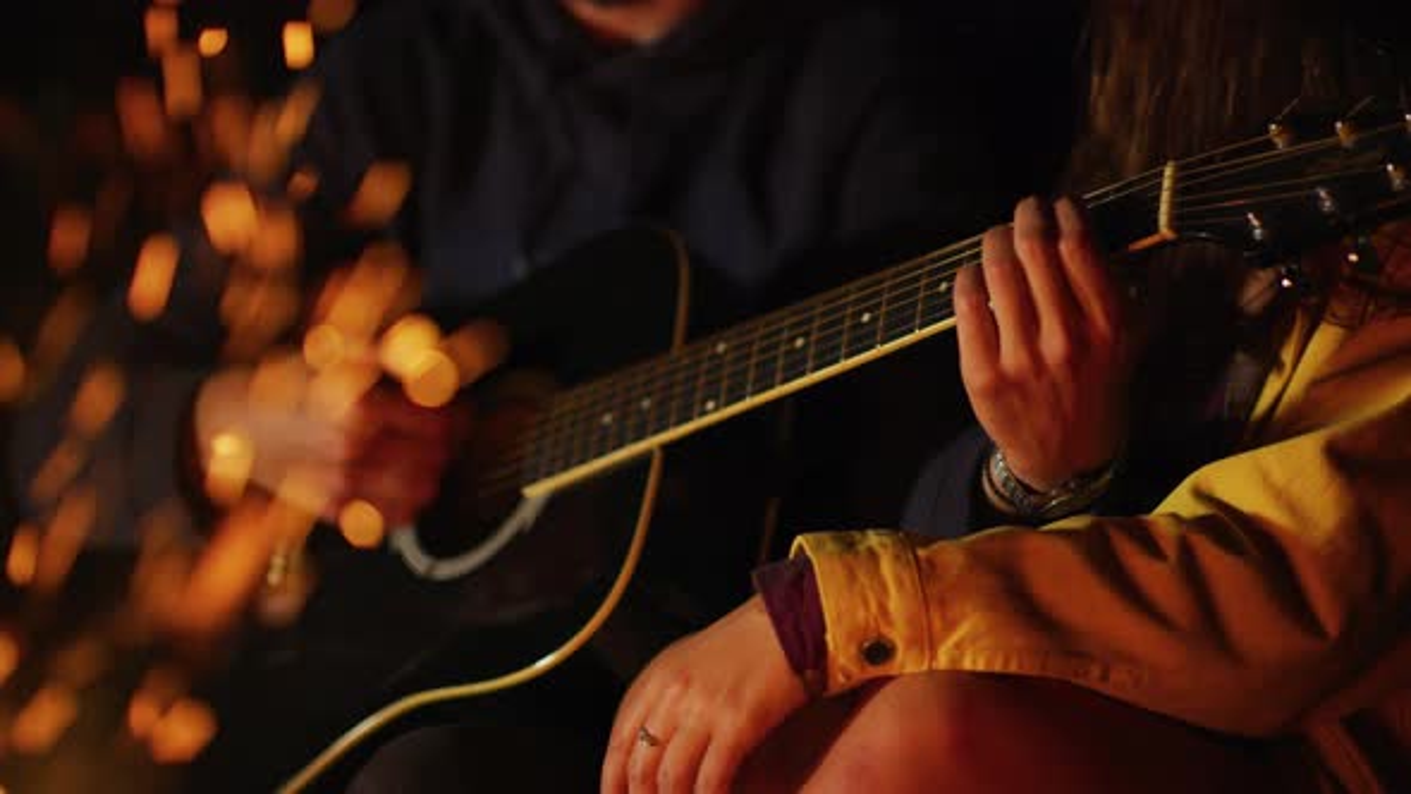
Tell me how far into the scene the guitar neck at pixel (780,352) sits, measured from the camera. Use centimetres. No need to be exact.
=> 162
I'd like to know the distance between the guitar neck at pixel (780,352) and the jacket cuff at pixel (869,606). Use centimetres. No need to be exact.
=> 35
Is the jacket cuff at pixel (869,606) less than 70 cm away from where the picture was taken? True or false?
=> False
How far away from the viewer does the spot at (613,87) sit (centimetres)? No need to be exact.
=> 191
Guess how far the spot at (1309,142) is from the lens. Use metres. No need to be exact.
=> 1.36
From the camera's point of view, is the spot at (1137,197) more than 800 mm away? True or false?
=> True
